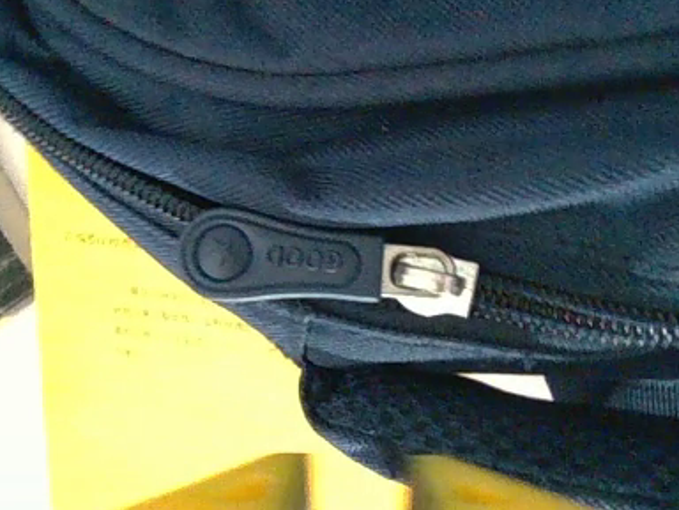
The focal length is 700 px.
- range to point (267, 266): 115 millimetres
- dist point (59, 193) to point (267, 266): 136 millimetres
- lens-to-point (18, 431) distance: 276 millimetres
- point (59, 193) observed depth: 224 millimetres
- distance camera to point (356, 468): 215 millimetres
